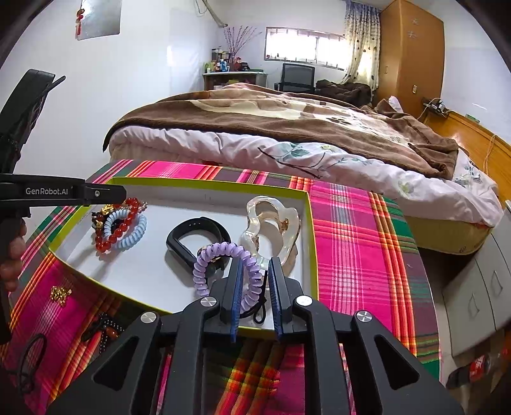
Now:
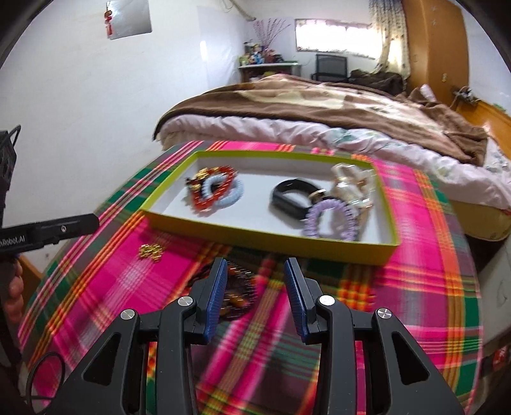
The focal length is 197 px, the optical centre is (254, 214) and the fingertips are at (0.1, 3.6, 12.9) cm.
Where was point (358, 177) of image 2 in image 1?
[280, 215]
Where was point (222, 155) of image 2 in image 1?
[135, 182]
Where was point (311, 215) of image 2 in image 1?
[199, 272]
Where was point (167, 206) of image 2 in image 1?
[77, 243]
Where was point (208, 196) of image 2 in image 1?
[108, 236]
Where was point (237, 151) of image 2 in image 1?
[154, 178]
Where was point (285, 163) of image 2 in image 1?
[200, 194]
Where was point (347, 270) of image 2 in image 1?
[245, 346]
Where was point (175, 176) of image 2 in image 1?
[87, 208]
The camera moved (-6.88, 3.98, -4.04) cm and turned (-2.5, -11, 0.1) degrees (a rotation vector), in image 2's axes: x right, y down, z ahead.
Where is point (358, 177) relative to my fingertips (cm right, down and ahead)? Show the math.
Same point in image 1: (280, 215)
Lens distortion: too large to triangulate
Depth ≈ 21.2 cm
Right of the camera ≈ 12.7 cm
Down from the camera ≈ -4.5 cm
From the fingertips = (right, down, depth) − fingertips = (12.7, -4.5, 21.2) − (0.1, 3.6, 12.9) = (12.6, -8.1, 8.3) cm
Between the fingers? no
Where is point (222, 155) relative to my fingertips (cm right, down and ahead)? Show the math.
Same point in image 1: (135, 182)
Lens distortion: too large to triangulate
Depth ≈ 30.3 cm
Right of the camera ≈ -5.1 cm
Down from the camera ≈ -9.4 cm
From the fingertips = (right, down, depth) − fingertips = (-5.1, -9.4, 30.3) − (0.1, 3.6, 12.9) = (-5.2, -13.0, 17.4) cm
Between the fingers? no
